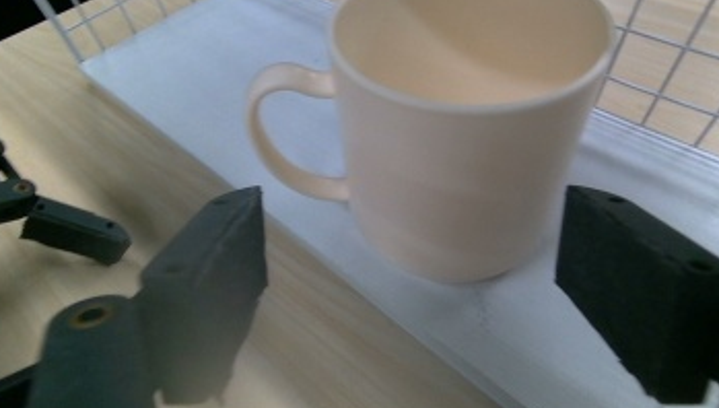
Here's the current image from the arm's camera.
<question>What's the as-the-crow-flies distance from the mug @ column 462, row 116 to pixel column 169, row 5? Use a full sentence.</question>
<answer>The Euclidean distance from the mug @ column 462, row 116 to pixel column 169, row 5 measures 352 mm.</answer>
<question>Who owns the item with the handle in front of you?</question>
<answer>Can't tell from the photo.</answer>
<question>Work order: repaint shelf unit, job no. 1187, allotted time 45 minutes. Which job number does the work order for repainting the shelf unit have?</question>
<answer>The job number is 1187.</answer>
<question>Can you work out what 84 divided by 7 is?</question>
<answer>84 divided by 7 is 12.</answer>
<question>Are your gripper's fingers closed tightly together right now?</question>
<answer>No, the fingers are spread apart.</answer>
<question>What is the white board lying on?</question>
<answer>The white board is lying on a wooden-looking surface.</answer>
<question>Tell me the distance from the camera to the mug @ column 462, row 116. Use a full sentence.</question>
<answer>From the lens, the mug @ column 462, row 116 is about 107 mm away.</answer>
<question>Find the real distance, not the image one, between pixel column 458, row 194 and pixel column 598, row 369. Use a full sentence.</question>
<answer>A string stretched from pixel column 458, row 194 to pixel column 598, row 369 would measure 84 mm.</answer>
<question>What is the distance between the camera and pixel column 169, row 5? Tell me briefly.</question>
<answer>Pixel column 169, row 5 sits 370 mm from the camera.</answer>
